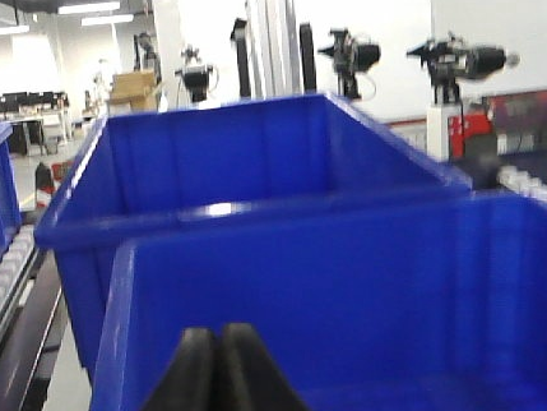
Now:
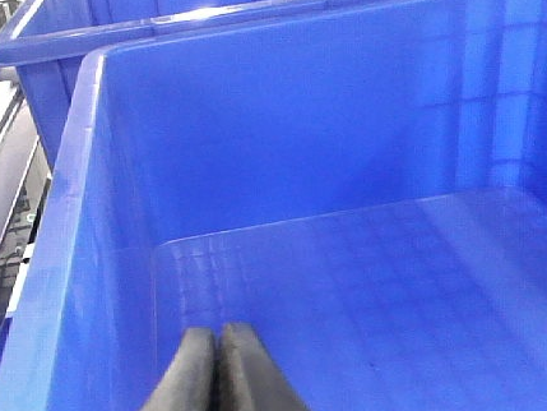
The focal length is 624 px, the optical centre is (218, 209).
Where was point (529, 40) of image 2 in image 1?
[515, 243]
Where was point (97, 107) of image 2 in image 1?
[134, 308]
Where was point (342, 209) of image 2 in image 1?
[348, 386]
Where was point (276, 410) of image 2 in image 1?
on the gripper
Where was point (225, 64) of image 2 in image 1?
[243, 255]
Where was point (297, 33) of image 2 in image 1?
[308, 231]
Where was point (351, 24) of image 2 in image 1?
[356, 225]
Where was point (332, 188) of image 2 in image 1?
[338, 366]
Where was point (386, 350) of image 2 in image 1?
out of view
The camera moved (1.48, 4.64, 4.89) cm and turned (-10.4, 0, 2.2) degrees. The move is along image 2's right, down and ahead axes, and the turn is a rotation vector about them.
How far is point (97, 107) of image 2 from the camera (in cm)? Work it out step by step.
Match in image 1: (134, 308)
Lens distortion: small
Without the rotation = (134, 308) rotated by (10.4, 0, -2.2) degrees = (137, 197)
Parallax in y = 197 - 107 = 90 px
Pixels from centre = 197 - 209 = -12 px
Depth = (focal length * move down - pixels from centre * move ahead) / parallax = (624 * 4.64 - (-12) * 4.89) / 90 = (2895.36 - (-58.68)) / 90 = 2954.04 / 90 = 32.8 cm
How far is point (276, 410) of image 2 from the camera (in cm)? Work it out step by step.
Match in image 1: it moves with the camera, so can't triangulate
Depth by eye: about 8.6 cm
